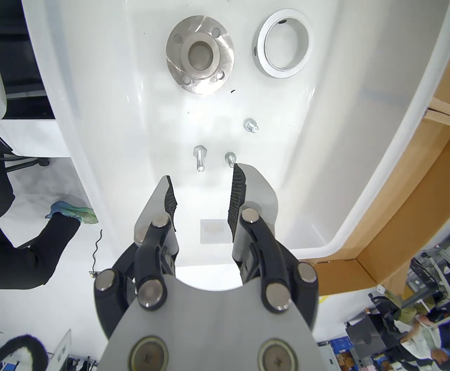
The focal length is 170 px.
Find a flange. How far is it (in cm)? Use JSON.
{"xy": [200, 54], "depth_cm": 12.5}
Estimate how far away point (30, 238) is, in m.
1.20
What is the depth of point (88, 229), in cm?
119.7
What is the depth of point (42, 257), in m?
0.70
